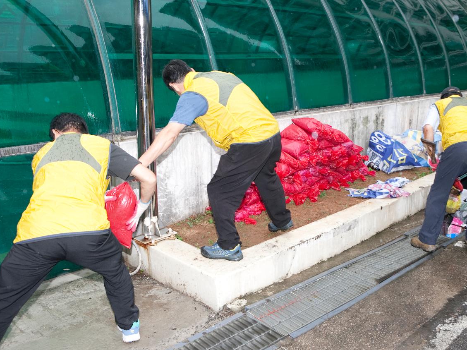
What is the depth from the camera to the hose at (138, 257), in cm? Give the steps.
Edge pixels: (134, 239), (131, 276)
Physical span across the view ≈ 34.7 cm
Span in the image = sqrt((134 - 131)^2 + (276 - 239)^2) = 37 px
Focal length ≈ 440 px
Depth = focal length * physical span / span in the image = 440 * 34.7 / 37 = 412.6 cm
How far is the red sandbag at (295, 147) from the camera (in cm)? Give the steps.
Edge pixels: (281, 146), (309, 151)
Physical span across the view ≈ 35.3 cm
Span in the image = sqrt((309 - 281)^2 + (151 - 146)^2) = 28 px
Depth = focal length * physical span / span in the image = 440 * 35.3 / 28 = 554.7 cm
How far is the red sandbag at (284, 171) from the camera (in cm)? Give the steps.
Edge pixels: (278, 162), (287, 176)
Physical span across the view ≈ 20.7 cm
Span in the image = sqrt((287 - 278)^2 + (176 - 162)^2) = 17 px
Depth = focal length * physical span / span in the image = 440 * 20.7 / 17 = 535.8 cm
